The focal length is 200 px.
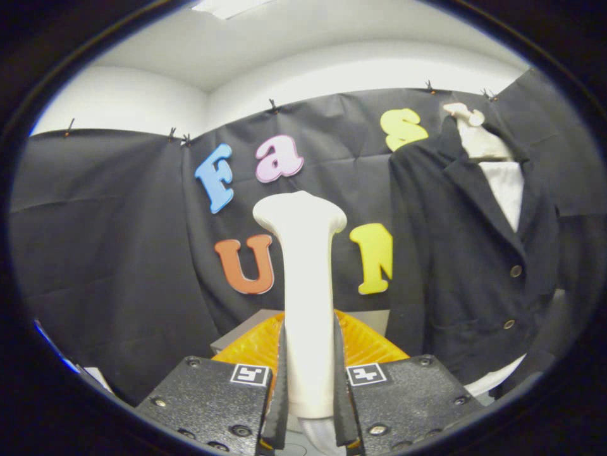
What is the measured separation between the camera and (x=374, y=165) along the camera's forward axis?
2.294 feet

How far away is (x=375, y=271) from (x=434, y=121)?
0.769m

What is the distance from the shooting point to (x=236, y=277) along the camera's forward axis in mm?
880

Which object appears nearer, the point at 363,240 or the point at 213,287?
the point at 363,240

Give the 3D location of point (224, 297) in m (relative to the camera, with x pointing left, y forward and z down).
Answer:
(0.384, 0.879, 0.384)

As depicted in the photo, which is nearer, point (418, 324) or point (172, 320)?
point (418, 324)

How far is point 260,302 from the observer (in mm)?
858

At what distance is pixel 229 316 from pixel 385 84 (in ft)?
4.962

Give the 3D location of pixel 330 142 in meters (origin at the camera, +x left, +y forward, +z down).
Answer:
(-0.104, 0.749, -0.392)

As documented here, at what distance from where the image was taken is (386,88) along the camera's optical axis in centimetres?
66.0

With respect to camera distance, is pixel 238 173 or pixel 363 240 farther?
pixel 238 173

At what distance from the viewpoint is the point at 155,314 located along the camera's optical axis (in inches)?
25.12

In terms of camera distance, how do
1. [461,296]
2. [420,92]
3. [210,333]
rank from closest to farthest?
[461,296] < [420,92] < [210,333]

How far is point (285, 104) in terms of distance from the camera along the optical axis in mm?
779

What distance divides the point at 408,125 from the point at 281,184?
0.608m

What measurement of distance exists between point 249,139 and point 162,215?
0.581 m

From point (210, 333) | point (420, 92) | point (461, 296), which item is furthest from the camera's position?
point (210, 333)

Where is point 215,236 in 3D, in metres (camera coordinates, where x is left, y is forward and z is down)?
(0.419, 0.904, 0.045)

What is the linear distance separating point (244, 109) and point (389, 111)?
2.407 feet

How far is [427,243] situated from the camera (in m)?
0.275

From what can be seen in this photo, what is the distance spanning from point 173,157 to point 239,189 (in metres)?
0.475

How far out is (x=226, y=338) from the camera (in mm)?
491

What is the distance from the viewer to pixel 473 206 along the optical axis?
0.780ft
